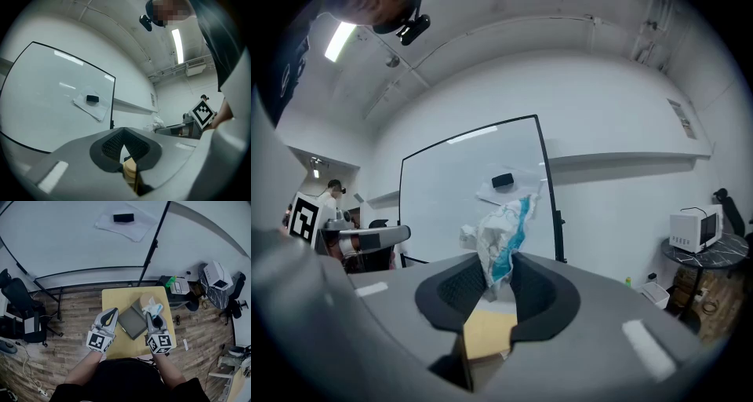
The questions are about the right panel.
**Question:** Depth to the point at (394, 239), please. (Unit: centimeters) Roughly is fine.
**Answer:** 14 cm

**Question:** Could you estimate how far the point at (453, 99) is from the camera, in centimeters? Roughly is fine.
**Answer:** 107 cm

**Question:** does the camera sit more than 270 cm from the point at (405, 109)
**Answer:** No

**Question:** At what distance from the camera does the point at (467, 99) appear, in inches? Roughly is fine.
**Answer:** 40 in

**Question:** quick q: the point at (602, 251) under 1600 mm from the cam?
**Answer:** Yes

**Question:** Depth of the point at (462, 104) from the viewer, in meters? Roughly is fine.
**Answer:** 1.02 m

